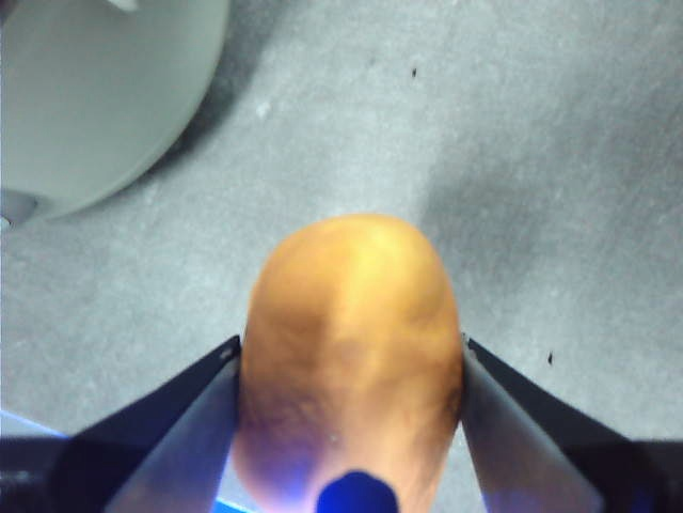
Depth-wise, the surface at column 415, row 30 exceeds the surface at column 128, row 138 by 4.0 centimeters.
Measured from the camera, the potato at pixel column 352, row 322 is 9.7 centimeters away.
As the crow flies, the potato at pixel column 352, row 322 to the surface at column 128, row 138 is 17.7 centimeters.
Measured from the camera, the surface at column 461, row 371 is 11.9 centimeters away.
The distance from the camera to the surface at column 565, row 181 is 25.0 centimeters.
